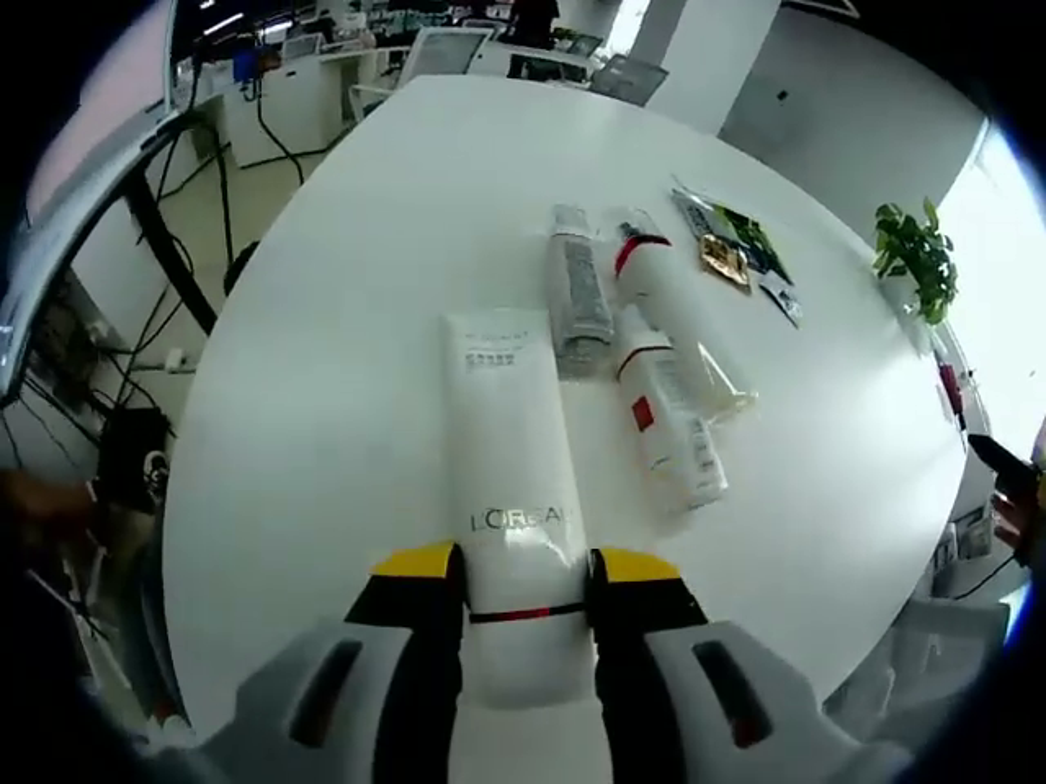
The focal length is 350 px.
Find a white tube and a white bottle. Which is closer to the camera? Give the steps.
White tube: at (517, 507), depth ≈ 11.1 cm
White bottle: at (680, 461), depth ≈ 14.5 cm
Compare the depths: 11.1 < 14.5
Closer to the camera: white tube
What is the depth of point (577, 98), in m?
0.559
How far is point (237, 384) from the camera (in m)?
0.145
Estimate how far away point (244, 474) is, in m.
0.125
